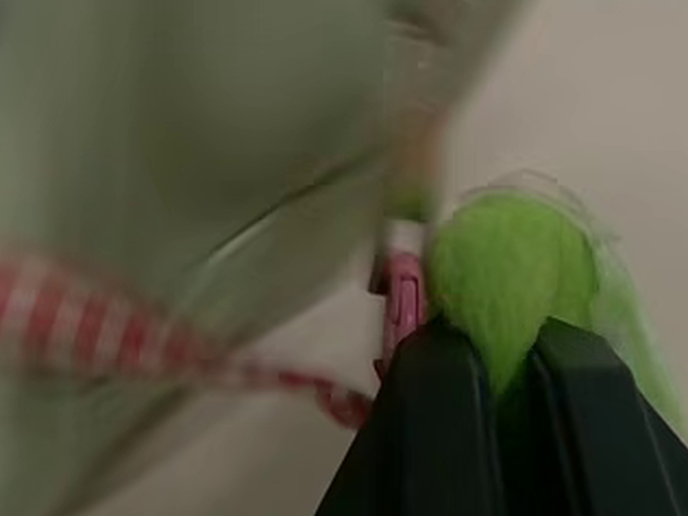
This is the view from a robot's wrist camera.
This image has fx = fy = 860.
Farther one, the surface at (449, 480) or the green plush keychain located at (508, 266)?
green plush keychain located at (508, 266)
